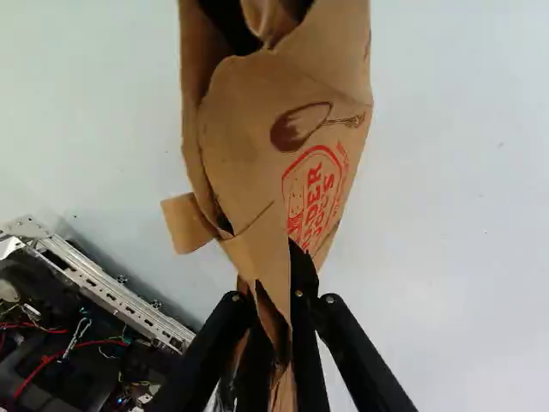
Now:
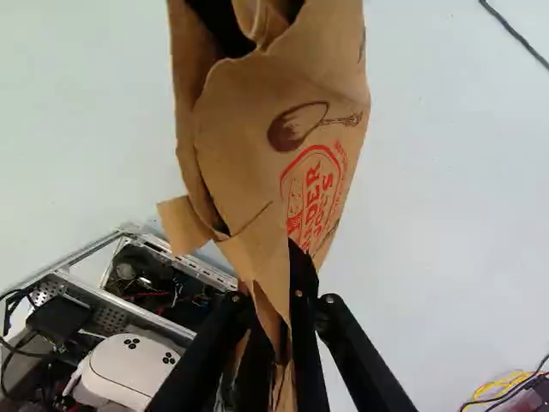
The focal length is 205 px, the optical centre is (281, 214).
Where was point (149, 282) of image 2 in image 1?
[38, 314]
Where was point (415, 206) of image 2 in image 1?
[439, 285]
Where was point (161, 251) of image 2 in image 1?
[67, 270]
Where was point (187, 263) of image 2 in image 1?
[104, 292]
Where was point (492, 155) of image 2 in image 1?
out of view
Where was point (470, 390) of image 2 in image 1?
out of view
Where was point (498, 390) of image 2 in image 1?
out of view
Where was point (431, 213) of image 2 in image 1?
[455, 297]
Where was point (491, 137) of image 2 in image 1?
out of view
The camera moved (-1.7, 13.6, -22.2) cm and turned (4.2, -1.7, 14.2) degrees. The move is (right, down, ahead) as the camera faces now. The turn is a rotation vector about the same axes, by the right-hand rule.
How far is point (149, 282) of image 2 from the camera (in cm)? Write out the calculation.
Match in image 1: (38, 314)
Lens distortion: too large to triangulate
Estimated depth ≈ 60.4 cm
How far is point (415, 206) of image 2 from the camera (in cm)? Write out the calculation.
Match in image 1: (439, 285)
Lens distortion: small
Corrected for the turn = (439, 285) rotated by (-4.2, 1.7, -14.2) degrees = (468, 260)
Disparity in y = 260 − 206 = 54 px
Pixels from centre = 260 − 214 = 46 px
Depth = (focal length × move down − pixels from centre × move ahead) ÷ disparity = (205 × 13.6 − 46 × (-22.2)) ÷ 54 = (2788 − (-1021.2)) ÷ 54 = 3809.2 ÷ 54 = 70.5 cm
